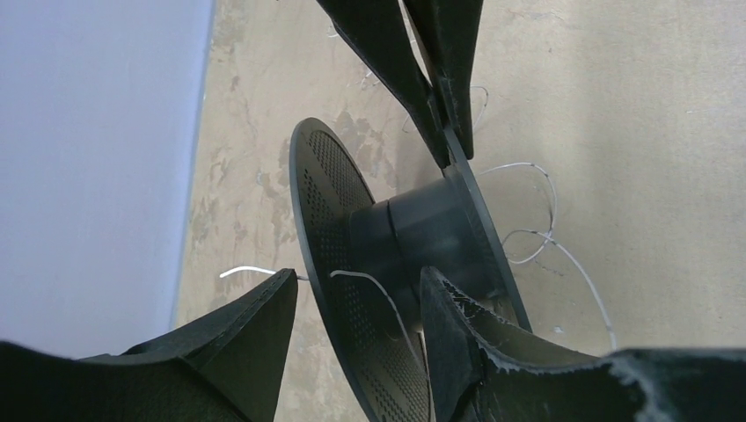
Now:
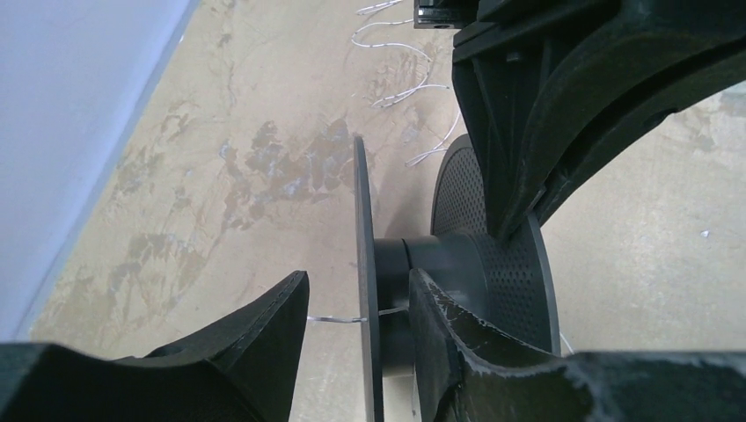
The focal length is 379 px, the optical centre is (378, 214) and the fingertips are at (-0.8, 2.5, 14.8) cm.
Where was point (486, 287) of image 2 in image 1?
[469, 221]
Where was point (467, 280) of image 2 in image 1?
[450, 221]
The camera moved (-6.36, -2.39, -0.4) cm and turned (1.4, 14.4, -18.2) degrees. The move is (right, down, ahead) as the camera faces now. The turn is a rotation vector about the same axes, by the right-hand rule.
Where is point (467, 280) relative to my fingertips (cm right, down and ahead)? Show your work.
In image 1: (450, 221)
Lens distortion: small
Without the rotation = (450, 221) rotated by (-1.4, -14.4, 18.2) degrees = (348, 237)
Shift in x = 348 − 467 = -119 px
Pixels from centre = 348 − 378 = -30 px
Depth = (focal length × move right − pixels from centre × move ahead) / shift = (379 × (-6.36) − (-30) × (-0.4)) / (-119) = (-2410.44 − 12) / (-119) = -2422.44 / (-119) = 20.4 cm
Right of the camera = (x − centre x) × depth / focal length = (467 − 378) × 20.4 / 379 = 4.8 cm
Down from the camera = (y − centre y) × depth / focal length = (280 − 214) × 20.4 / 379 = 3.6 cm
From the fingertips = (right, down, depth) − fingertips = (4.8, 3.6, 20.4) − (-0.8, 2.5, 14.8) = (5.6, 1.1, 5.6) cm
If I closed now, would that point be between the fingertips? no
